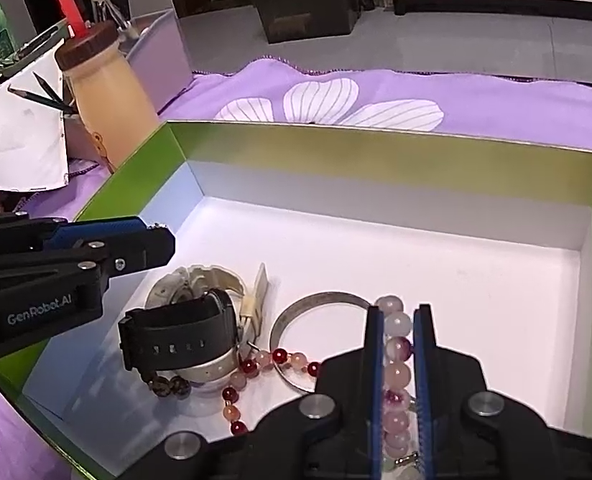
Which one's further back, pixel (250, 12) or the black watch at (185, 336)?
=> Pixel (250, 12).
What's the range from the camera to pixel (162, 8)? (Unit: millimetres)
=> 2423 millimetres.
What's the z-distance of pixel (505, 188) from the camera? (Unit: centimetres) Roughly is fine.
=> 21 centimetres.
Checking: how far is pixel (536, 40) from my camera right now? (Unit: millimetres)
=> 1248 millimetres.
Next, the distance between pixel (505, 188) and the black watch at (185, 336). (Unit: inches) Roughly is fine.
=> 7 inches.
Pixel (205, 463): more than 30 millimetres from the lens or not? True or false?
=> True.
